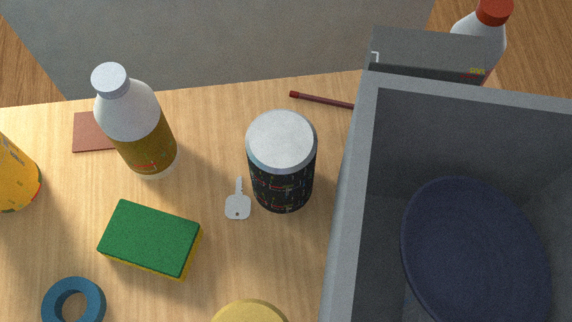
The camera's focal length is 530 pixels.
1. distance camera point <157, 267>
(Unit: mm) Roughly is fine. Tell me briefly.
Around 524 mm.
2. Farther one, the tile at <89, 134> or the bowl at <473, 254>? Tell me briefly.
The tile is the more distant one.
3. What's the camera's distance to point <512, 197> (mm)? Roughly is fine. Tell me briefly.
About 524 mm.
